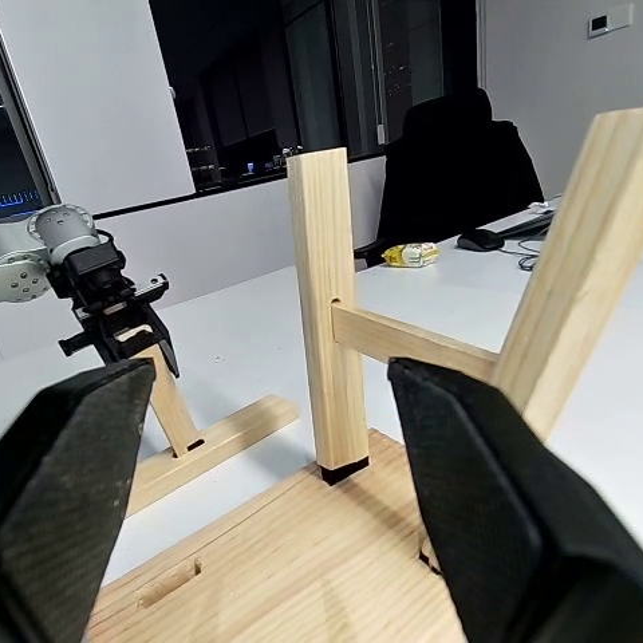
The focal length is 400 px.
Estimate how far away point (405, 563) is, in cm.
21.8
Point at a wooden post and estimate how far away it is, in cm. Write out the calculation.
Pixel: (318, 173)
Endpoints: (316, 153), (340, 479)
Size in the image = √((340 - 316)² + (479 - 153)²) = 327 px
True size ≈ 21.5 cm
Distance = focal length × true size / size in the image = 400 × 21.5 / 327 = 26.3 cm
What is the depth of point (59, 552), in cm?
6.4
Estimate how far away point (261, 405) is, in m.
0.413
